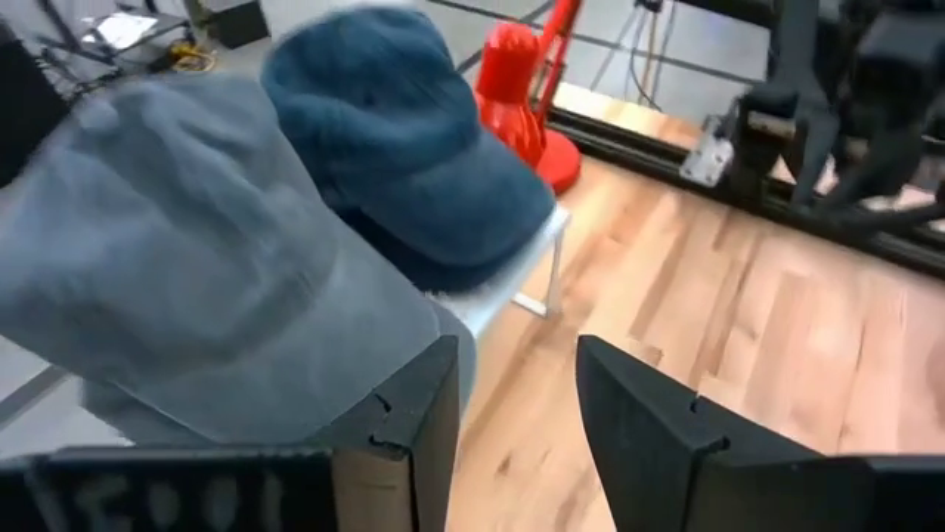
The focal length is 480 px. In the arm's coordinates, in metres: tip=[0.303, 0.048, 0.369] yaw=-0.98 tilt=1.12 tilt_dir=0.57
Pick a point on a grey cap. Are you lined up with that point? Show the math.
Grey cap: pixel (194, 281)
Spot straight below the gripper: below the picture
Error right in the picture ≈ -0.136 m
Error up in the picture ≈ 0.084 m
Picture right, in the arm's axes = (cos(yaw), sin(yaw)) = (cos(-0.98), sin(-0.98)) = (0.557, -0.830)
Picture up, in the arm's axes = (-sin(yaw), cos(yaw)) = (0.830, 0.557)
Move = error right * picture right + error up * picture up = -0.136 * (0.557, -0.830) + 0.084 * (0.830, 0.557) = (-0.006, 0.160) m
Goal = tip + move = (0.303, 0.048) + (-0.006, 0.160) = (0.297, 0.208) m
Length of the move = sqrt((-0.006)^2 + 0.160^2) = 0.160 m
Lined up (within 0.02 m)? 0.160 >= 0.02, so no
